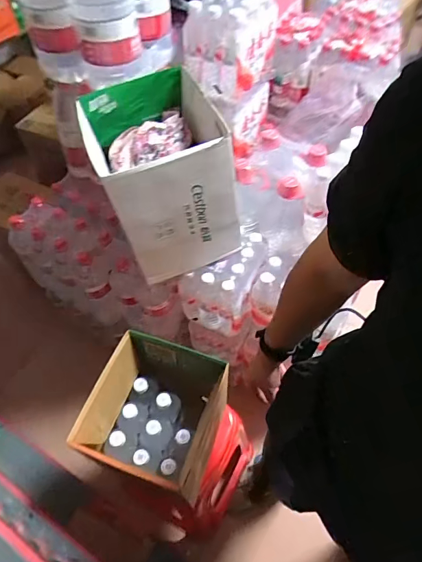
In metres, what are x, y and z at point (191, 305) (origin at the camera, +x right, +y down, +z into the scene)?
(-0.054, 0.069, 1.104)

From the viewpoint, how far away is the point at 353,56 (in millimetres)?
1194

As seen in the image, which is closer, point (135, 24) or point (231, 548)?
point (135, 24)

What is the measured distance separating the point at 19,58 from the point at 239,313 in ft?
6.34

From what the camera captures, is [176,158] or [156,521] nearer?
[176,158]

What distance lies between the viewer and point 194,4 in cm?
100.6

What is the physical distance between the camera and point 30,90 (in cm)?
199.3

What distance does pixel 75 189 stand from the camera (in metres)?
1.29

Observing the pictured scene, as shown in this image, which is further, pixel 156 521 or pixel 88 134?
pixel 156 521

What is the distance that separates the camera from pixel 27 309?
1577mm

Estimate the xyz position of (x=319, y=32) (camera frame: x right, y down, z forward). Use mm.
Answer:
(350, -802, 1280)

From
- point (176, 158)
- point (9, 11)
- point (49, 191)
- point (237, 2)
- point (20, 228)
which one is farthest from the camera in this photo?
point (9, 11)

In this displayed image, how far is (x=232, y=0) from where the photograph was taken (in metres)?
1.01

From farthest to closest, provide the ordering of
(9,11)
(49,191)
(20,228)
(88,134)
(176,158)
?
1. (9,11)
2. (49,191)
3. (20,228)
4. (88,134)
5. (176,158)

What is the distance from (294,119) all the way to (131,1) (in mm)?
591

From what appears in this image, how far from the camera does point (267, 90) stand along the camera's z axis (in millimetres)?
1287

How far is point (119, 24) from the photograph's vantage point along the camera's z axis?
88.4 centimetres

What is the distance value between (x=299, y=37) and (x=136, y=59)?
571 millimetres

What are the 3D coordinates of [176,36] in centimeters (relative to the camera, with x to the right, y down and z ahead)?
(-9.5, -67.8, 109.4)

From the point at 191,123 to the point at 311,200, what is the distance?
1.115 ft

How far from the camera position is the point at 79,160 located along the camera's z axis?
3.991ft

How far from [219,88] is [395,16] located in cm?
72.7

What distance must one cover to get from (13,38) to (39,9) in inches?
55.23
